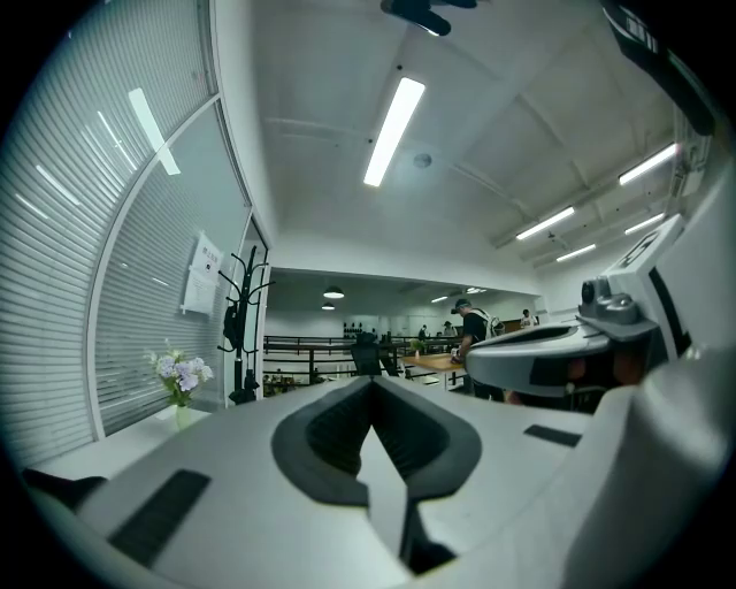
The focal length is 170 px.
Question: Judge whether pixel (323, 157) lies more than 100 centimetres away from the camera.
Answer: yep

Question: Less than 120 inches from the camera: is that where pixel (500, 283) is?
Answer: nope

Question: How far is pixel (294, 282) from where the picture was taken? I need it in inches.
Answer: 228.2 inches

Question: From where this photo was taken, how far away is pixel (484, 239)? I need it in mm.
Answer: 4034 millimetres

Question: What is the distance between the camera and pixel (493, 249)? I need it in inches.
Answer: 160.9 inches

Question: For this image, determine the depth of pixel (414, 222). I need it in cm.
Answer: 340.0 centimetres

